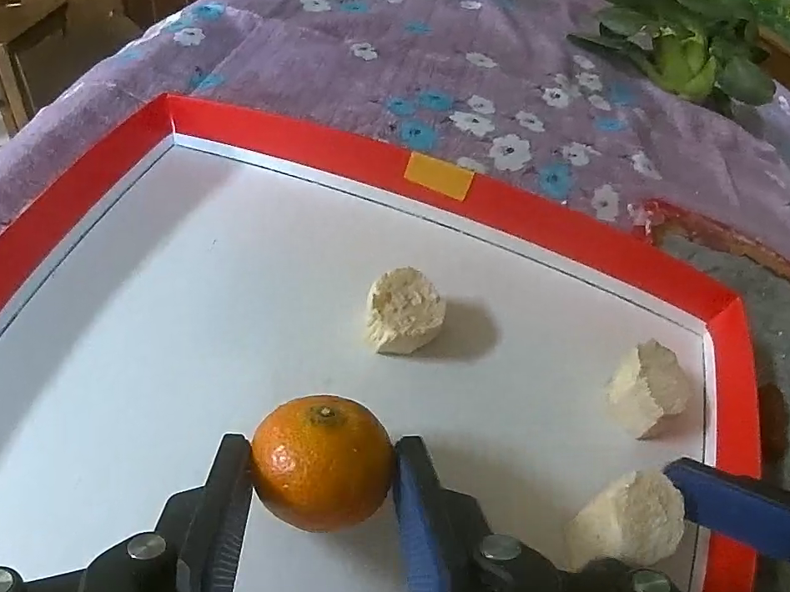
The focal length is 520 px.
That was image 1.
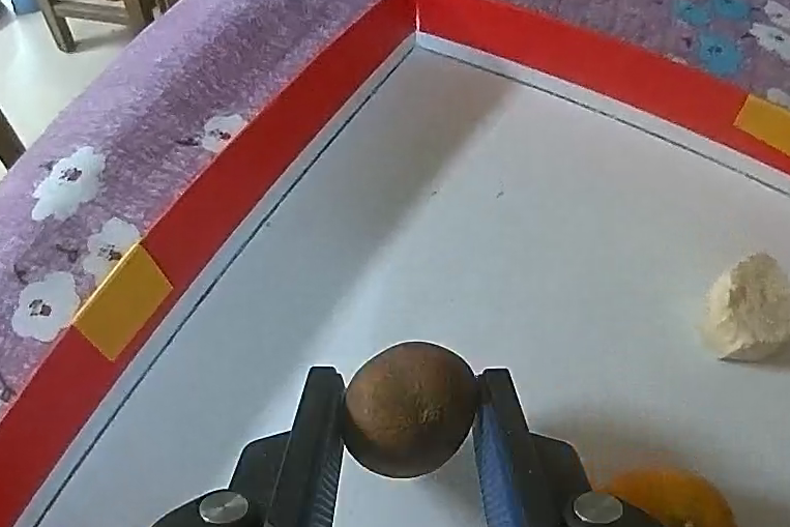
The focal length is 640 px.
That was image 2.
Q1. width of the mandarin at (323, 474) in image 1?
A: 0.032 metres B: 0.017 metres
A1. A

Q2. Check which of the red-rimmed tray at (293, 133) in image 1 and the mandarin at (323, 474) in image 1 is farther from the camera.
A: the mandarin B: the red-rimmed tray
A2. B

